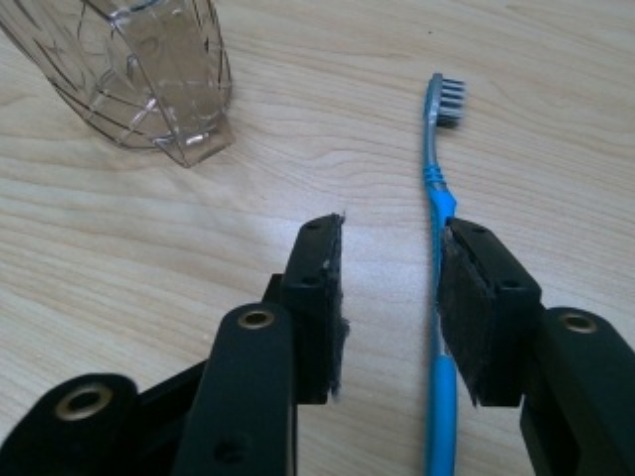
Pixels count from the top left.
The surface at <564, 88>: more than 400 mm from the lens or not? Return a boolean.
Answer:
False
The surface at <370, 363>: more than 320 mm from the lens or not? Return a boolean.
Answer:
False
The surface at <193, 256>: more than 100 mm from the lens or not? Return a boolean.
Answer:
True
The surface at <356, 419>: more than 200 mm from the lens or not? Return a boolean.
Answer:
False
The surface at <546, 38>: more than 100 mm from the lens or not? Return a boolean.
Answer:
True
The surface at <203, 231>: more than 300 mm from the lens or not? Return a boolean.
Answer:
False
